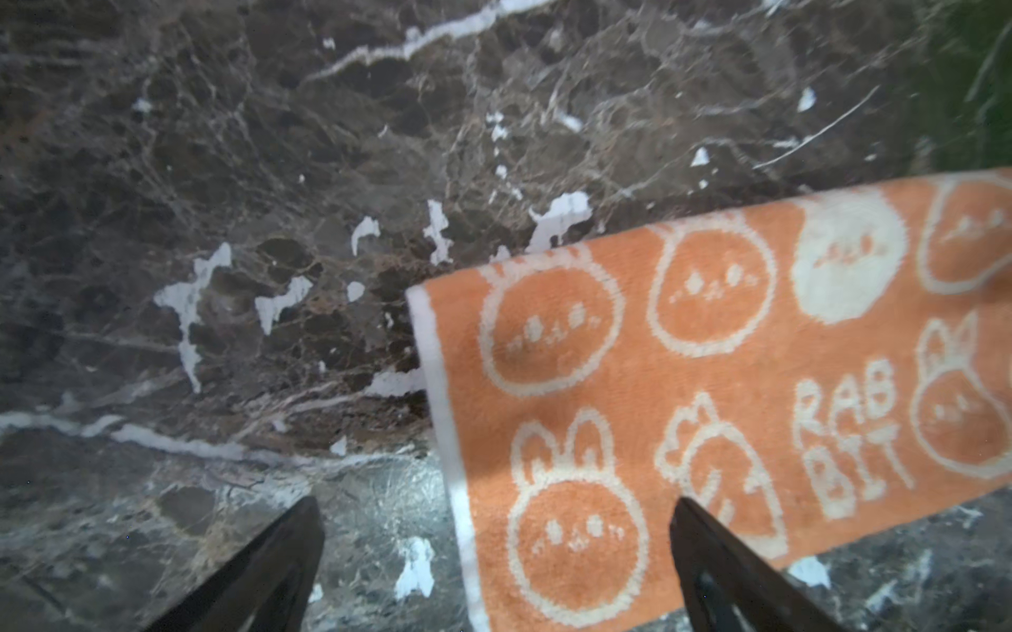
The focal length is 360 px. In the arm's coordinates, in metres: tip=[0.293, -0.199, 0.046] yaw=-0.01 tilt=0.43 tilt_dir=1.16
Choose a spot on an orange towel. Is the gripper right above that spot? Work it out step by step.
Orange towel: at (760, 361)
Spot straight below the gripper: (477, 477)
Gap right in the picture ~ 0.107 m
Gap up in the picture ~ 0.032 m
Picture right, in the arm's axes = (cos(yaw), sin(yaw)) = (cos(-0.01), sin(-0.01)) = (1.000, -0.010)
Picture up, in the arm's axes = (-sin(yaw), cos(yaw)) = (0.010, 1.000)
Move = gap right * picture right + gap up * picture up = 0.107 * (1.000, -0.010) + 0.032 * (0.010, 1.000) = (0.107, 0.031) m
New position = tip + move = (0.293, -0.199) + (0.107, 0.031) = (0.400, -0.168) m
Distance to move = sqrt(0.107**2 + 0.031**2) = 0.111 m
Lined up (within 0.02 m)? 0.111 >= 0.02, so no
